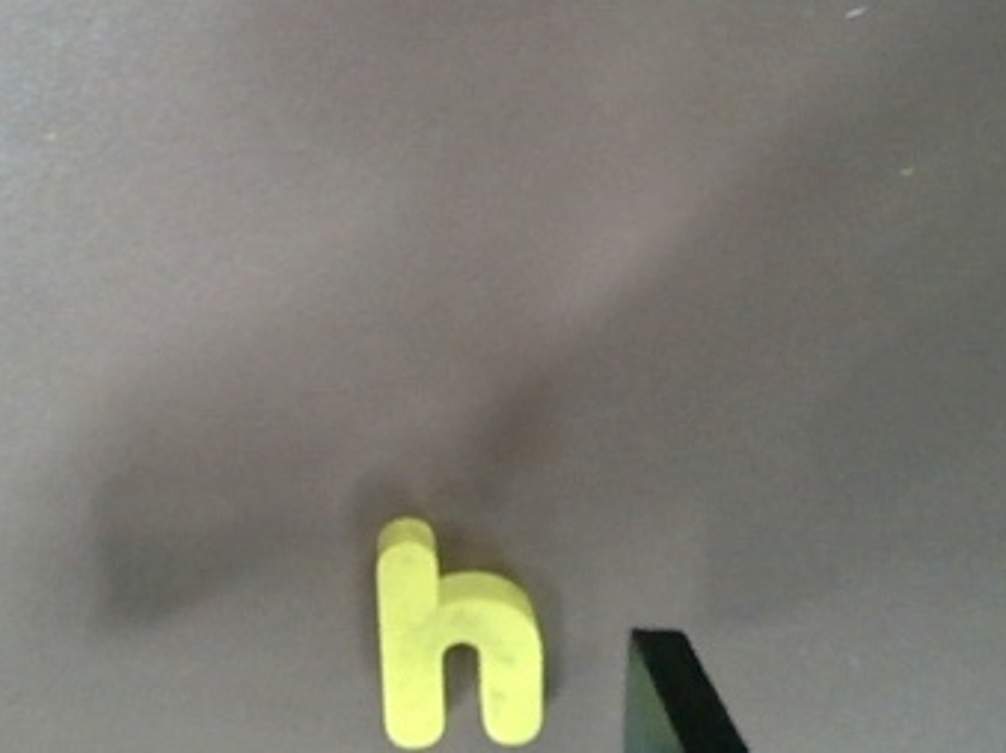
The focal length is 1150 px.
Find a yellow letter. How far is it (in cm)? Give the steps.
Position in the image: (431, 609)
Opposite edges: (381, 635), (539, 627)
Size in pixels = √((539 - 381)² + (635 - 627)²) = 158 px
Real size ≈ 2.2 cm
Distance from the camera = focal length × real size / size in pixels = 1150 × 2.2 / 158 = 16.0 cm
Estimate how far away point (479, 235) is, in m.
0.158
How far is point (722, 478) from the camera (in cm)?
16.5
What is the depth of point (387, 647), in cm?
16.3
